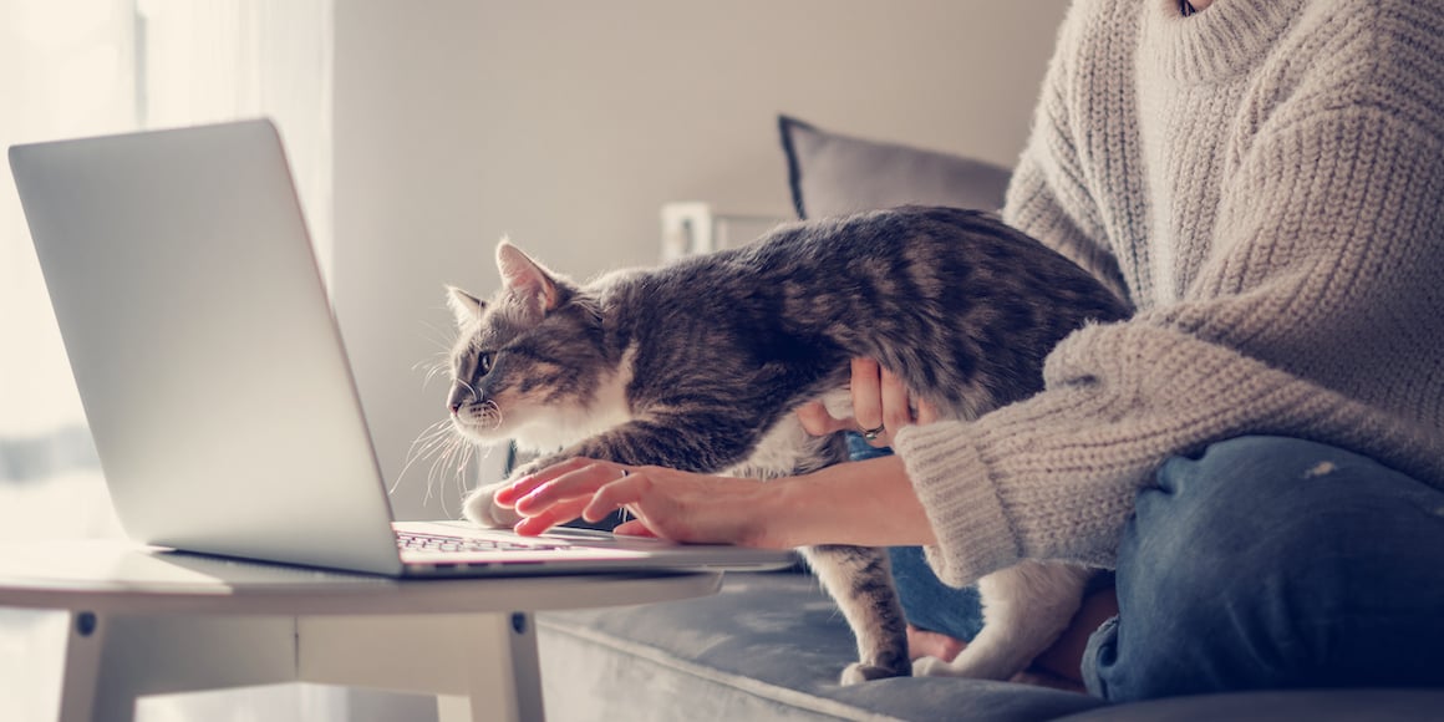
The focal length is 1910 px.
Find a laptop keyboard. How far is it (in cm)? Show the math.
Pixel: (469, 543)
Endpoints: (396, 542), (570, 547)
Size in pixels = √((570 - 396)² + (547 - 542)²) = 174 px
True size ≈ 8.7 cm
Depth = focal length · true size / size in pixels = 1910 · 8.7 / 174 = 95.5 cm
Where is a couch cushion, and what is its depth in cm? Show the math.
Pixel: (880, 173)
Endpoints: (787, 164), (1007, 188)
Size in pixels = √((1007 - 787)² + (188 - 164)²) = 221 px
True size ≈ 21.0 cm
Depth = focal length · true size / size in pixels = 1910 · 21.0 / 221 = 181.5 cm
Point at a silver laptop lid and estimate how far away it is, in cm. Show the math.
Pixel: (206, 345)
Endpoints: (106, 137), (314, 562)
Size in pixels = √((314 - 106)² + (562 - 137)²) = 473 px
True size ≈ 21.8 cm
Depth = focal length · true size / size in pixels = 1910 · 21.8 / 473 = 88.0 cm
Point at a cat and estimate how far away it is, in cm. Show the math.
Pixel: (782, 357)
Endpoints: (458, 340), (1036, 391)
Size in pixels = √((1036 - 458)² + (391 - 340)²) = 580 px
True size ≈ 37.4 cm
Depth = focal length · true size / size in pixels = 1910 · 37.4 / 580 = 123.2 cm
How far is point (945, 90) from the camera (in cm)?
247.0
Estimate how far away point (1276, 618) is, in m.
0.848
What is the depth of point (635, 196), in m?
2.195
